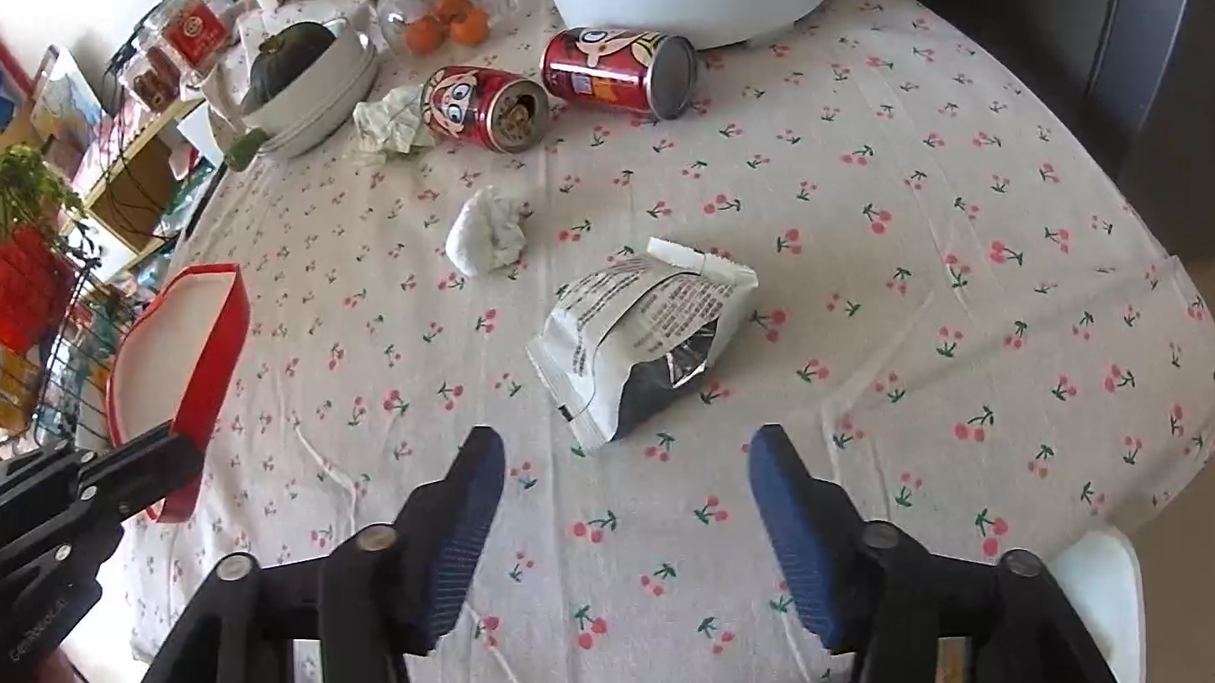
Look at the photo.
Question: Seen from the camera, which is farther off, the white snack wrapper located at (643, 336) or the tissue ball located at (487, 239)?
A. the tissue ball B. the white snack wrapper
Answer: A. the tissue ball

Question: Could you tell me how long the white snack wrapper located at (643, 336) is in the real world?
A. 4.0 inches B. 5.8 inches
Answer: A. 4.0 inches

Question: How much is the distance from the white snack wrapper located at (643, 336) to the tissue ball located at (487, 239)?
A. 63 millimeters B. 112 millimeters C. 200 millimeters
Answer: B. 112 millimeters

